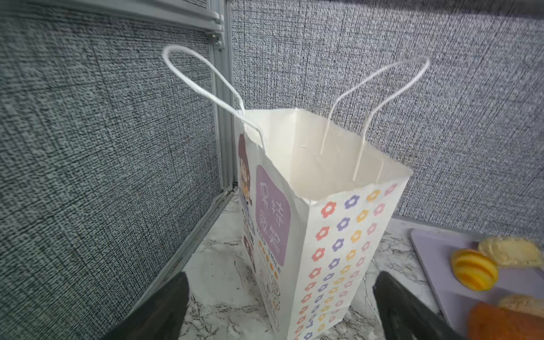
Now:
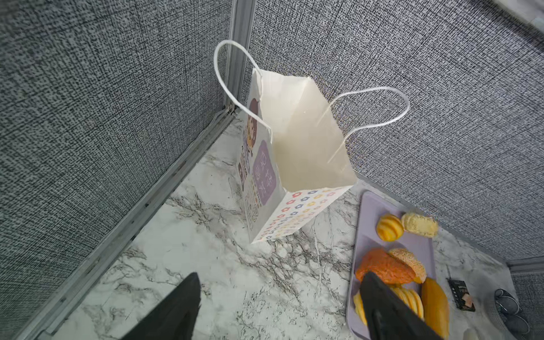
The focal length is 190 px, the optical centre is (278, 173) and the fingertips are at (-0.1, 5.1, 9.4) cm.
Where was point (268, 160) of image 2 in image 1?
[270, 186]
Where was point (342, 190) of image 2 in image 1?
[393, 195]
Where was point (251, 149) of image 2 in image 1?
[249, 196]
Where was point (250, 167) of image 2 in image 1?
[253, 223]
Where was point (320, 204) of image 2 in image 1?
[369, 237]
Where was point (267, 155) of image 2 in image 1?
[267, 180]
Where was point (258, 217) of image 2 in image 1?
[281, 294]
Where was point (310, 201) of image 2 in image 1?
[353, 230]
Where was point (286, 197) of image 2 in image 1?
[313, 217]
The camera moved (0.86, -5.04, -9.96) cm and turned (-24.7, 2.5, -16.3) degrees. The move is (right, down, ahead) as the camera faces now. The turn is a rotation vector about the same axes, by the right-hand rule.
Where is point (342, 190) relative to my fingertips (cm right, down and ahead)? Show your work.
Same point in image 1: (393, 195)
Lens distortion: small
Corrected for the turn = (393, 195) rotated by (24.7, -2.5, 16.3) degrees = (384, 143)
Shift in y = 143 − 190 = -47 px
Pixels from centre = 143 − 173 = -30 px
Depth = (focal length × move down − pixels from centre × move ahead) / shift = (190 × (-5.04) − (-30) × (-9.96)) / (-47) = (-957.6 − 298.8) / (-47) = -1256.4 / (-47) = 26.7 cm
Right of the camera ≈ 9.0 cm
Down from the camera ≈ 2.2 cm
From the fingertips = (right, down, depth) − fingertips = (9.0, 2.2, 26.7) − (-0.1, 5.1, 9.4) = (9.1, -2.9, 17.3) cm
Between the fingers? no
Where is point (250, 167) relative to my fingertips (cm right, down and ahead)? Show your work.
Same point in image 1: (253, 223)
Lens distortion: small, but non-square pixels can throw off triangulation
Depth ≈ 34.5 cm
Right of the camera ≈ -5.1 cm
Down from the camera ≈ -0.9 cm
From the fingertips = (right, down, depth) − fingertips = (-5.1, -0.9, 34.5) − (-0.1, 5.1, 9.4) = (-5.0, -6.0, 25.1) cm
Between the fingers? no
